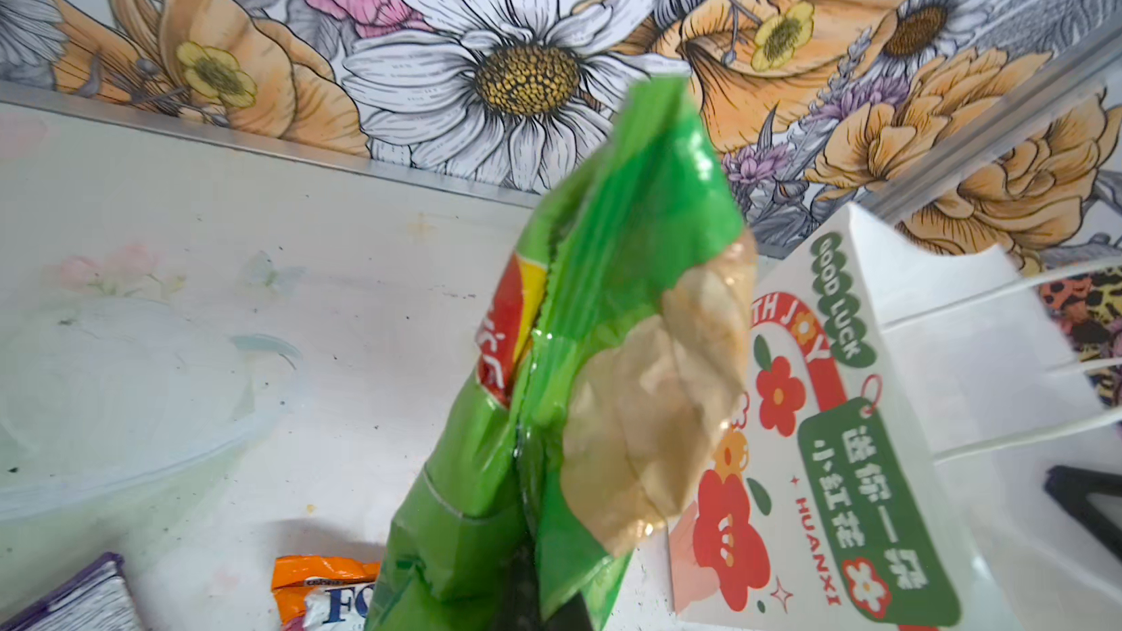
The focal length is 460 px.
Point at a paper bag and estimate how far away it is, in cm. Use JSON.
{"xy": [872, 521], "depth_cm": 22.6}
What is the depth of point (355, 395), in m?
0.380
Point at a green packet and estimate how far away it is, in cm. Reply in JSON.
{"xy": [506, 482], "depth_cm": 8.5}
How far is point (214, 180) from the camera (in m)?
0.417
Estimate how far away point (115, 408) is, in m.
0.315
